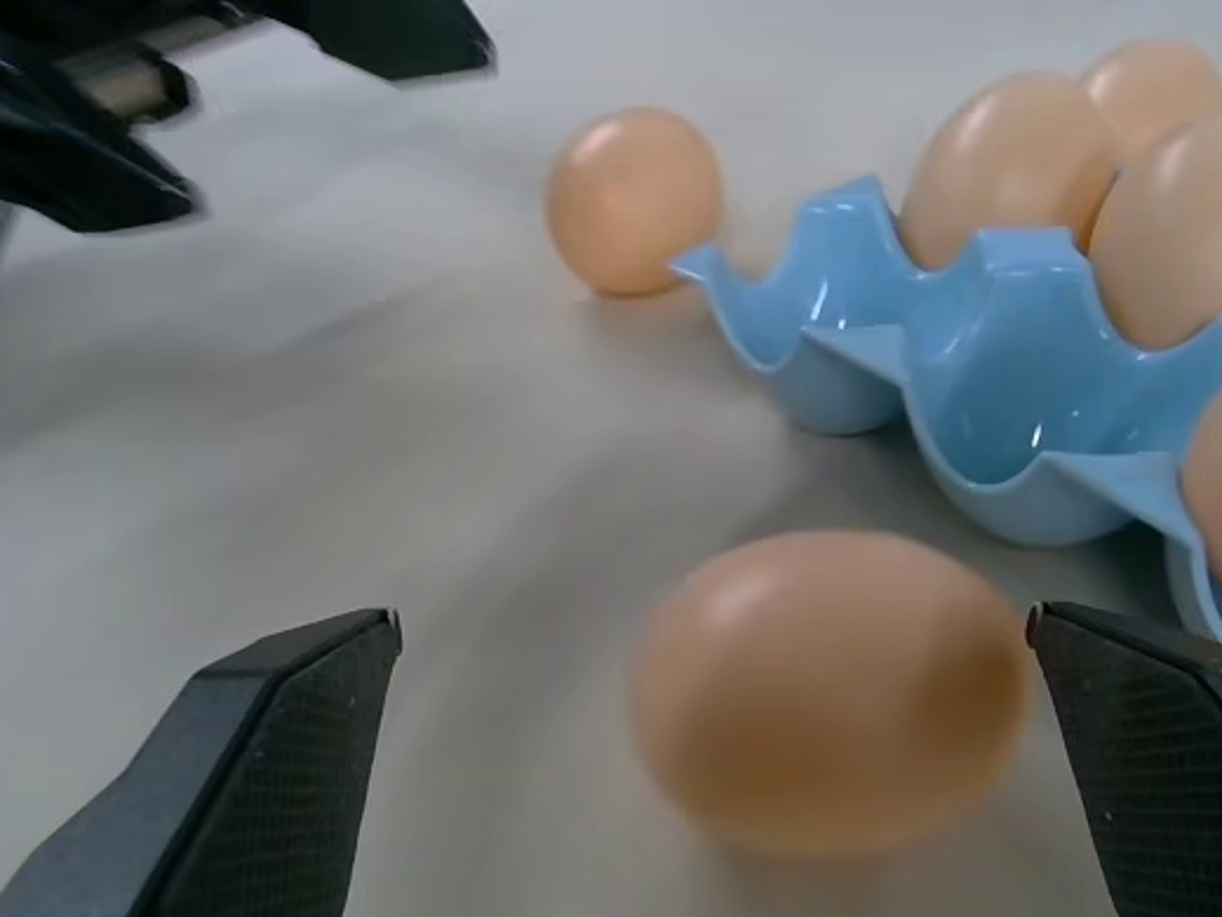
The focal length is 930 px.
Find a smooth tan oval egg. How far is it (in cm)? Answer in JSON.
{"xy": [1028, 151], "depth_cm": 19.4}
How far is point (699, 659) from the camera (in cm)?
11.3
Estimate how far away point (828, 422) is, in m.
0.188
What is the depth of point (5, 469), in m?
0.197
